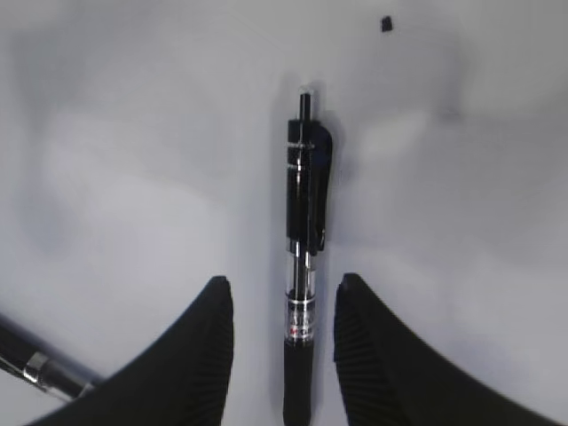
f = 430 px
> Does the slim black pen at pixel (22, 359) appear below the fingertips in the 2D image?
Yes.
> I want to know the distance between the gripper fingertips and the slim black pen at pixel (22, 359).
The gap is 12.1 centimeters.
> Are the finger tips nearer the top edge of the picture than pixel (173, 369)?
Yes.
